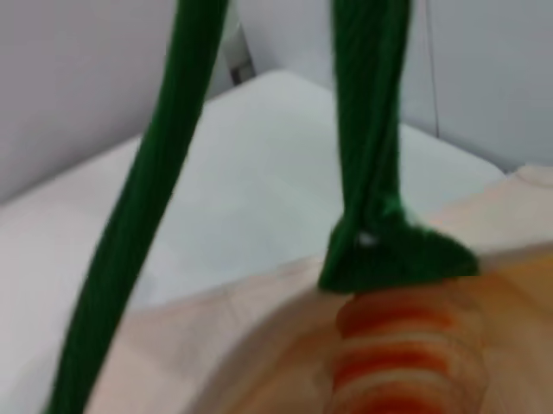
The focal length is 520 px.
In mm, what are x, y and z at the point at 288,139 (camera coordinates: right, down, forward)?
(7, -80, 606)

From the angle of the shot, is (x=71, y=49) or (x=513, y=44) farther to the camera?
(x=71, y=49)

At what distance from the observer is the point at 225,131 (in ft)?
2.118

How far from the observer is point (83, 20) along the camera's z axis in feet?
2.076

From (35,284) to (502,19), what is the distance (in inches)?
18.47

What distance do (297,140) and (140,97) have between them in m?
0.254

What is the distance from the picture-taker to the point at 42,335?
1.465 ft

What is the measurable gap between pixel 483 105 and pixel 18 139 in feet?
1.726

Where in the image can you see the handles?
[148,198]

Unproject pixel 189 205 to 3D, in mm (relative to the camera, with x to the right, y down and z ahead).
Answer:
(-97, -3, 549)

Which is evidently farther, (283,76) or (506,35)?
(283,76)

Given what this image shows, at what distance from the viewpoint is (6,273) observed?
20.64 inches

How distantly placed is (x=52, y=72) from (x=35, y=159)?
4.36 inches

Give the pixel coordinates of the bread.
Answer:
(406, 363)

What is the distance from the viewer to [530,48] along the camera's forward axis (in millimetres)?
404

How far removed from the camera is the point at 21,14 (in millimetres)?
588

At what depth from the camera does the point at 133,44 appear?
2.242 ft

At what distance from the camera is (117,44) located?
67.1cm
